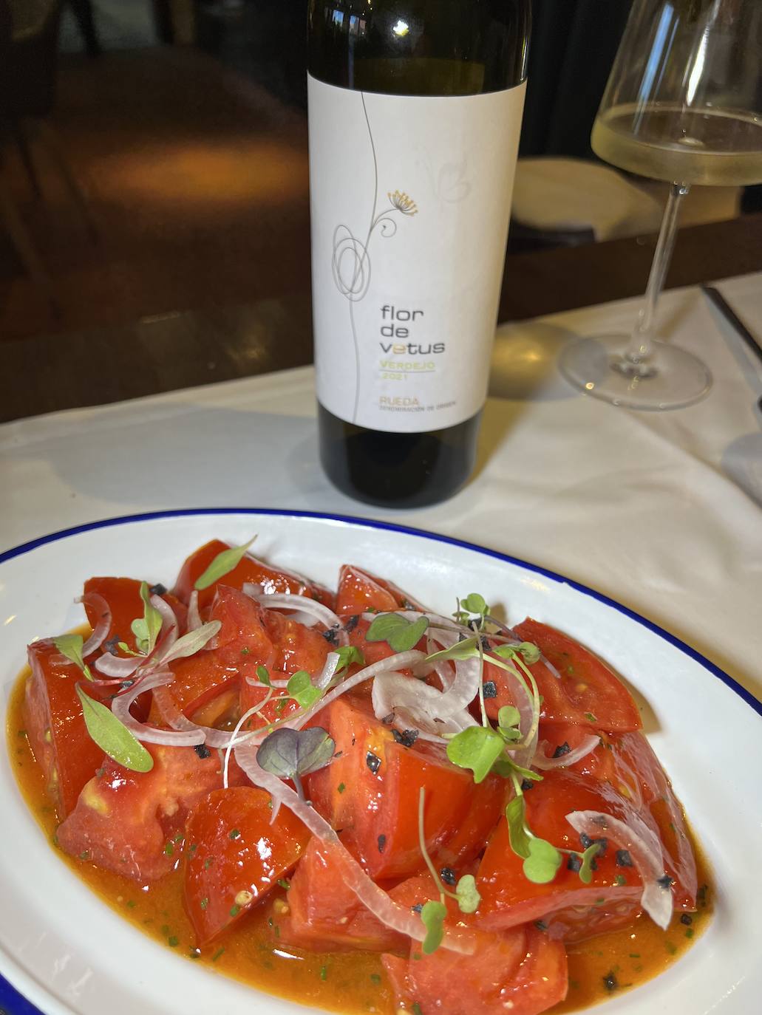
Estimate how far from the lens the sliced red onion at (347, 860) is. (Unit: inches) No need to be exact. The camera is 13 inches from the sliced red onion at (347, 860).
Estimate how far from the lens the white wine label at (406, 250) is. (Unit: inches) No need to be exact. The camera is 16 inches from the white wine label at (406, 250).
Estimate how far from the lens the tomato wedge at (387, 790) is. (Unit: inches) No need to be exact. The camera is 13 inches from the tomato wedge at (387, 790).
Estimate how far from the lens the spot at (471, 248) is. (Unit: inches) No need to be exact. The camera is 16 inches from the spot at (471, 248).
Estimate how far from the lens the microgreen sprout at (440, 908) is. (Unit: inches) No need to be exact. The camera is 13 inches from the microgreen sprout at (440, 908).
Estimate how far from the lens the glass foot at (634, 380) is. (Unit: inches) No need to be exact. The camera is 23 inches from the glass foot at (634, 380).
